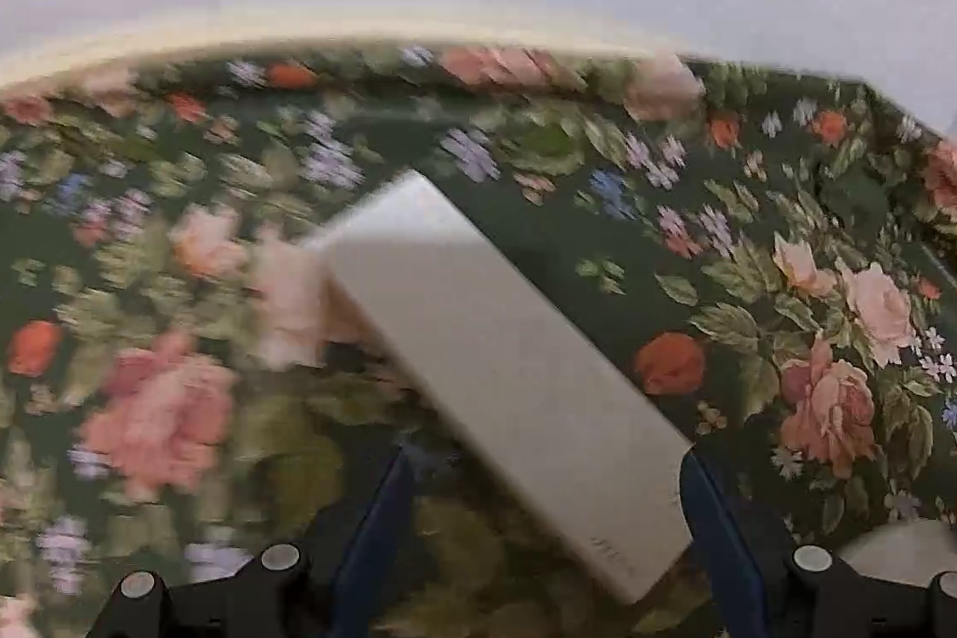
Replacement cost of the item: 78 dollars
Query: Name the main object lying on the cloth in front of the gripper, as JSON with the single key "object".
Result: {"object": "long white box"}
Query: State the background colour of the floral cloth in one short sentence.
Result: The background of the floral cloth is dark green.
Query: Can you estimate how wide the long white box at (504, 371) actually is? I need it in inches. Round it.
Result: Around 2 inches
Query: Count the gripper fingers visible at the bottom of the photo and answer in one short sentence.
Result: There are two gripper fingers visible.
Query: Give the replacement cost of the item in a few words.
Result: 78 dollars
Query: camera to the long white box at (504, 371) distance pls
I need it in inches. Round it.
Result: Around 6 inches
